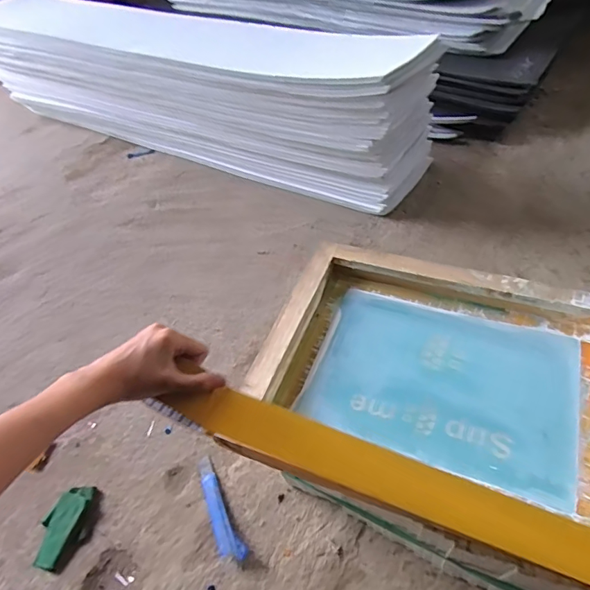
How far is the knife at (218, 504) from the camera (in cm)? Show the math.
Opposite edges: (200, 463), (242, 562)
Actual size across the line of sight ~ 15.4 cm
Apparent size = sqrt((242 - 200)**2 + (562 - 463)**2) = 108 px
Focal length ~ 470 px
Distance from the camera = focal length * actual size / apparent size = 470 * 15.4 / 108 = 67.0 cm
